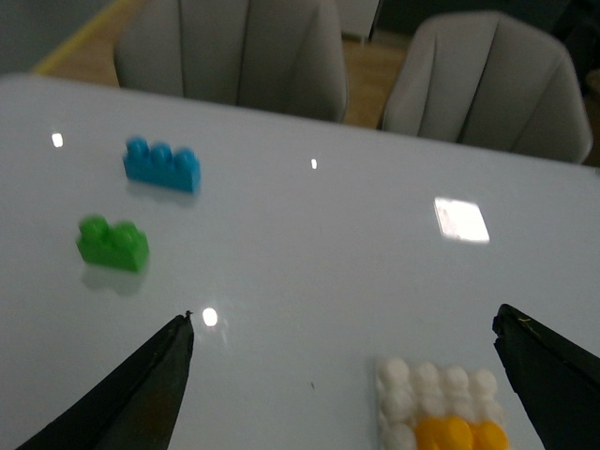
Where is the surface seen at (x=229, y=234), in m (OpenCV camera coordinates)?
(-0.091, 0.006, 0.485)

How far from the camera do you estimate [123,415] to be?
0.221 ft

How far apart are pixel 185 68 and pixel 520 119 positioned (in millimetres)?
779

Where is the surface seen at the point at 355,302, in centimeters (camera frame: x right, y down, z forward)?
(6.7, 8.6, 44.9)

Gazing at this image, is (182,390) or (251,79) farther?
(251,79)

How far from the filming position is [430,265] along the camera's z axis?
513mm

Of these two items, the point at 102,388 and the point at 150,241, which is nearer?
the point at 102,388

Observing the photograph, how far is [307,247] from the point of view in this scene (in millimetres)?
497

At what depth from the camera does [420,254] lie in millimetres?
523

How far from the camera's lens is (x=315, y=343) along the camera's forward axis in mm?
404

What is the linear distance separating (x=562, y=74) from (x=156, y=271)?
942 millimetres

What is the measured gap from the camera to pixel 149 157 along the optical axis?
492 millimetres

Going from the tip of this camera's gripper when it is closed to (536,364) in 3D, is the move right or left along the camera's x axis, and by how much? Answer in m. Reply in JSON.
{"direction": "right", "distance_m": 0.045}

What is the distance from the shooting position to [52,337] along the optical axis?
0.362 meters

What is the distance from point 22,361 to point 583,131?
106.8 centimetres

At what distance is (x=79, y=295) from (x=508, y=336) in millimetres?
417

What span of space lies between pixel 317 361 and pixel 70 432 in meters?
0.349

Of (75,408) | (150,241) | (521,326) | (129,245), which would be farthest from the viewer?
(150,241)

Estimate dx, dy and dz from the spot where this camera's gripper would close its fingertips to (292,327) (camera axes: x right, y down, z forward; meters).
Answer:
(-0.017, 0.086, 0.311)

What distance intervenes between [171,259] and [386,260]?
0.277 m

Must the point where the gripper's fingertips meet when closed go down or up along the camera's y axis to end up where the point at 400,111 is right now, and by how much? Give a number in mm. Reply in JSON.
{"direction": "up", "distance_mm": 277}

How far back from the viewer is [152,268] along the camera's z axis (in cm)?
43.0

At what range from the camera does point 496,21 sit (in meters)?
0.815

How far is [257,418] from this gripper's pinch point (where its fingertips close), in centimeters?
29.0

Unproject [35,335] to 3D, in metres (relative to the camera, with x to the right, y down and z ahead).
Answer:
(-0.257, 0.102, 0.360)

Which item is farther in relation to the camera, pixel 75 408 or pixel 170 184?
pixel 170 184

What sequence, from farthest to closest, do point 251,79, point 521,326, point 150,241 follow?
point 251,79
point 150,241
point 521,326
